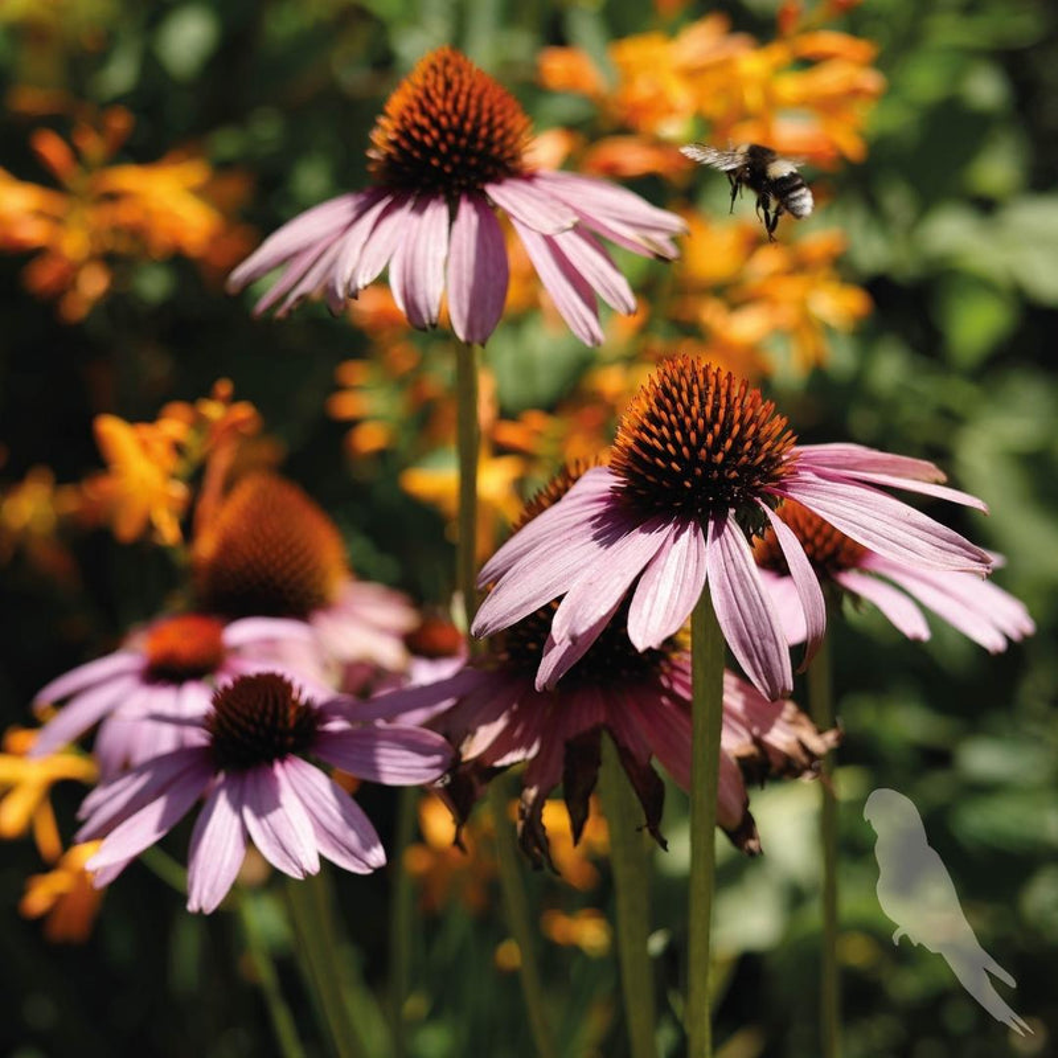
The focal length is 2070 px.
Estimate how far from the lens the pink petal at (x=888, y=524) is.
approx. 14.4 inches
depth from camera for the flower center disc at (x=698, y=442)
approx. 15.2 inches
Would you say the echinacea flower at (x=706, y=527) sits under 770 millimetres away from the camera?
yep
